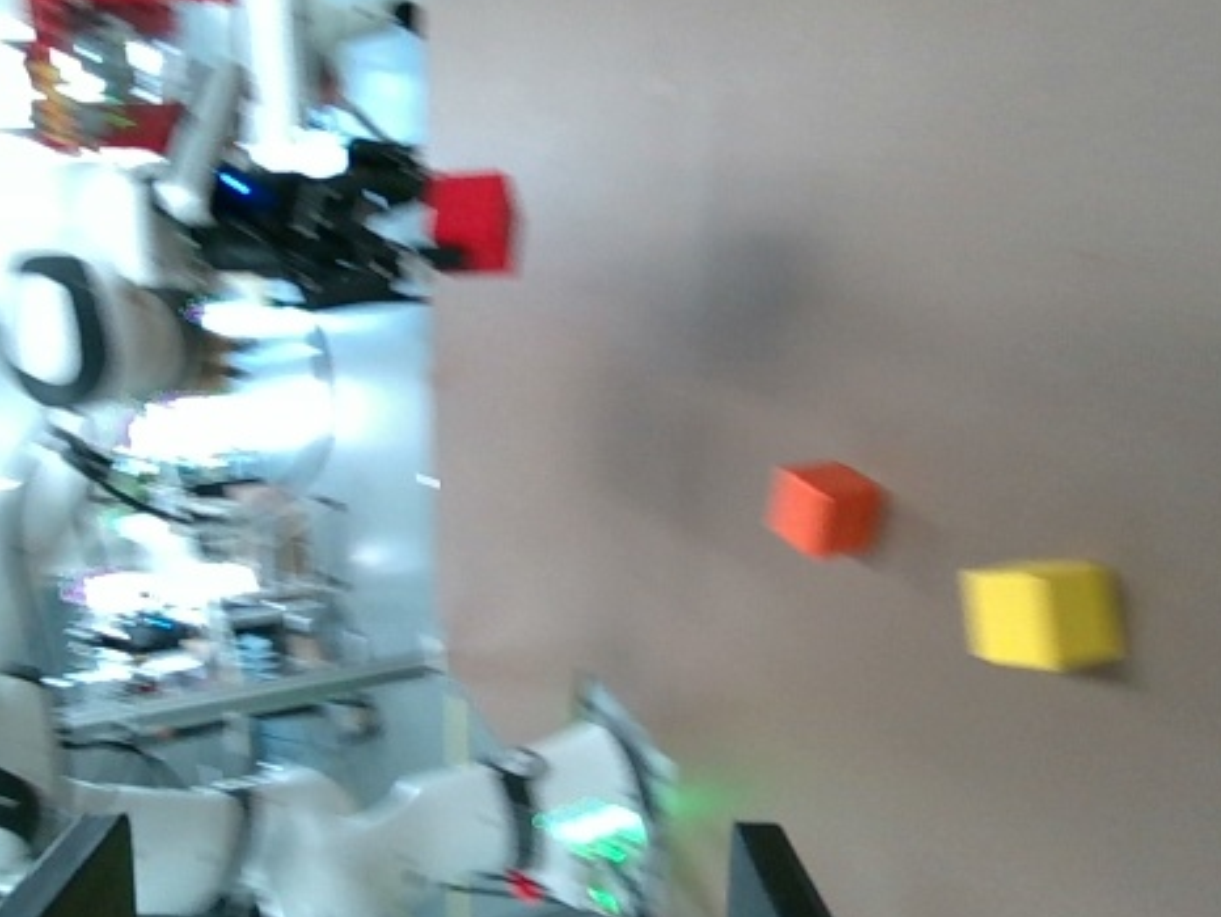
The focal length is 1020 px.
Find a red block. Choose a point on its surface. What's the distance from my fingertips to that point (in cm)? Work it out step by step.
Where the fingertips would meet: at (443, 845), depth ≈ 16.4 cm
Red block: at (472, 224), depth ≈ 63.3 cm
Forward = object depth - fingertip depth = 63.3 - 16.4 = 46.9 cm
Right of the fingertips ≈ -1.2 cm
Down from the fingertips ≈ -21.7 cm
Total distance = sqrt(forward^2 + right^2 + down^2) = sqrt(46.9^2 + (-1.2)^2 + (-21.7)^2) = 51.7 cm
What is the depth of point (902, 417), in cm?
67.6
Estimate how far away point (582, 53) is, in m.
1.039
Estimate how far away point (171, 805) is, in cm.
92.8
